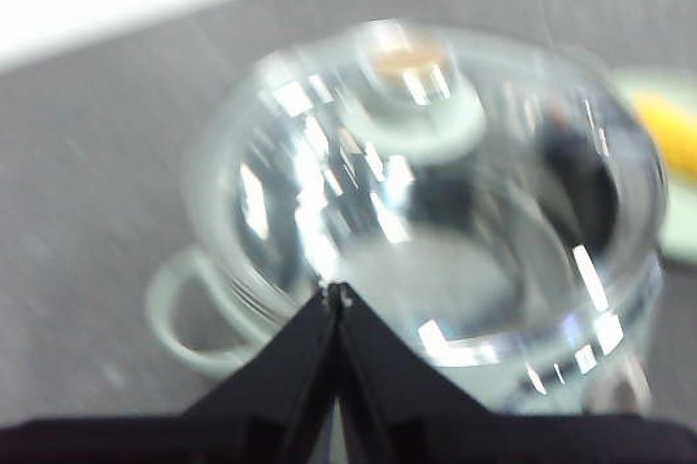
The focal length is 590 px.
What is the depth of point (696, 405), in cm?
33.5
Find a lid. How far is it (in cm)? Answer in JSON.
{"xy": [505, 218], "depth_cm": 39.1}
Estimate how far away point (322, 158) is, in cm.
39.5
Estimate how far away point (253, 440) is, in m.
0.057
